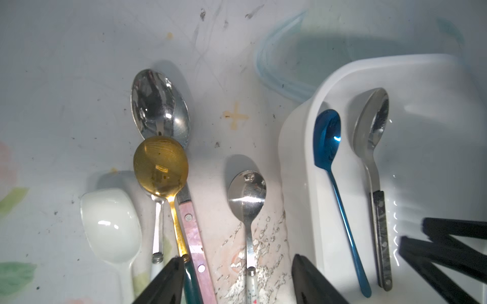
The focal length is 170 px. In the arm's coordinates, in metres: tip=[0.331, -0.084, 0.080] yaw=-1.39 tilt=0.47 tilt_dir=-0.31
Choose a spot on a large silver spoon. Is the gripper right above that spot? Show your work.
Large silver spoon: at (372, 119)
Where the gripper would land: (222, 211)
Error right in the image ≈ 0.134 m
Error up in the image ≈ 0.079 m
Image right, in the arm's axes = (cos(yaw), sin(yaw)) = (cos(-1.39), sin(-1.39)) = (0.180, -0.984)
Image up, in the arm's axes = (-sin(yaw), cos(yaw)) = (0.984, 0.180)
Move = error right * image right + error up * image up = 0.134 * (0.180, -0.984) + 0.079 * (0.984, 0.180) = (0.102, -0.118) m
Goal = tip + move = (0.331, -0.084) + (0.102, -0.118) = (0.433, -0.202) m
Length of the move = sqrt(0.102^2 + (-0.118)^2) = 0.156 m
Lined up (within 0.02 m)? 0.156 >= 0.02, so no
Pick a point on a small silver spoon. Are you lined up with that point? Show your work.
Small silver spoon: at (247, 190)
Where the gripper would land: (222, 211)
Error right in the image ≈ 0.017 m
Error up in the image ≈ 0.022 m
Image right, in the arm's axes = (cos(yaw), sin(yaw)) = (cos(-1.39), sin(-1.39)) = (0.180, -0.984)
Image up, in the arm's axes = (-sin(yaw), cos(yaw)) = (0.984, 0.180)
Move = error right * image right + error up * image up = 0.017 * (0.180, -0.984) + 0.022 * (0.984, 0.180) = (0.025, -0.013) m
Goal = tip + move = (0.331, -0.084) + (0.025, -0.013) = (0.356, -0.097) m
Length of the move = sqrt(0.025^2 + (-0.013)^2) = 0.028 m
Lined up (within 0.02 m)? 0.028 >= 0.02, so no
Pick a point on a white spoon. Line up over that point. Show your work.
White spoon: at (109, 214)
Where the gripper would land: (222, 211)
Error right in the image ≈ -0.089 m
Error up in the image ≈ 0.009 m
Image right, in the arm's axes = (cos(yaw), sin(yaw)) = (cos(-1.39), sin(-1.39)) = (0.180, -0.984)
Image up, in the arm's axes = (-sin(yaw), cos(yaw)) = (0.984, 0.180)
Move = error right * image right + error up * image up = -0.089 * (0.180, -0.984) + 0.009 * (0.984, 0.180) = (-0.007, 0.089) m
Goal = tip + move = (0.331, -0.084) + (-0.007, 0.089) = (0.324, 0.005) m
Length of the move = sqrt((-0.007)^2 + 0.089^2) = 0.089 m
Lined up to begin with (within 0.02 m)? 0.089 >= 0.02, so no
